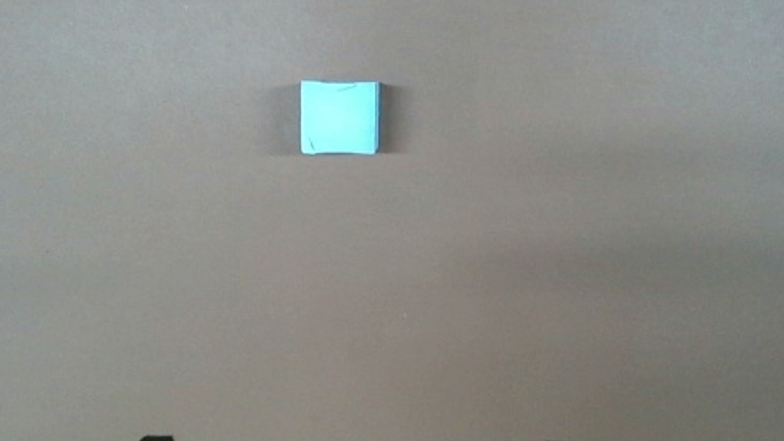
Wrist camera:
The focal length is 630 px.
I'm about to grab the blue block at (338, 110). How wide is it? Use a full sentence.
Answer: The estimated width of the blue block at (338, 110) is 6.4 centimetres.
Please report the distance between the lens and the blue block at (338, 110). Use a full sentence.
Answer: Relative to the camera, the blue block at (338, 110) sits at a depth of 51.6 centimetres.
